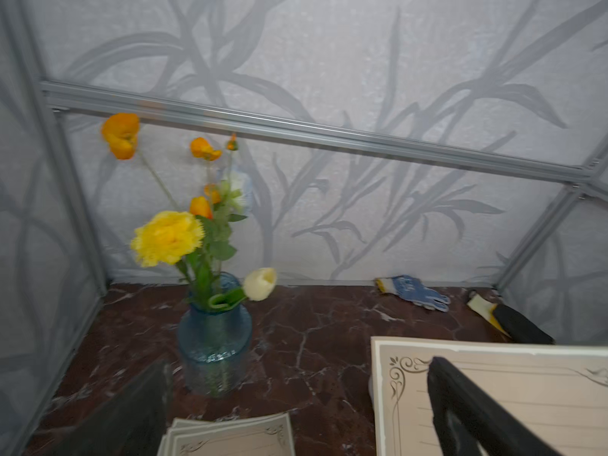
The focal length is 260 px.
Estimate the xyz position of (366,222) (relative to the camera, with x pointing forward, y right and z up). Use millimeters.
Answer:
(685, 167, 14)

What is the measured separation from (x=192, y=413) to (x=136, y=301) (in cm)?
27.1

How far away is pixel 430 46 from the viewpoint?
1.574 ft

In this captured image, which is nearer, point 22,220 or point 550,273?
point 22,220

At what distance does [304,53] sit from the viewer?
1.474ft

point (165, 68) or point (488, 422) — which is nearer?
point (488, 422)

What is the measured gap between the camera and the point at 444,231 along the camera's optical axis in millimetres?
754

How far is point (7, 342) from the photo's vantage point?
0.381 meters

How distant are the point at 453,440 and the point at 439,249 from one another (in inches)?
31.45

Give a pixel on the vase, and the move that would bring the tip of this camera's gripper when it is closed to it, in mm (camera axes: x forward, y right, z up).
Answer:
[214, 335], offset (297, -137, -105)

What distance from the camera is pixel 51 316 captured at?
46.7 centimetres

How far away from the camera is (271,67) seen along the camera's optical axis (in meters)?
0.451

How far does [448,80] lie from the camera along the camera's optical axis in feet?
1.704

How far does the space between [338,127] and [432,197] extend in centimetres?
33.0

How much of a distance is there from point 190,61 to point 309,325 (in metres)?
0.554

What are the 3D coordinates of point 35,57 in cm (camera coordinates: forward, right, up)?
(36.6, -39.5, 23.6)

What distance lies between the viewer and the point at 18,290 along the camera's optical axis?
397mm

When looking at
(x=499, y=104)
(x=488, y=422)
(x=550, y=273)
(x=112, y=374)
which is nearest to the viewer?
(x=488, y=422)
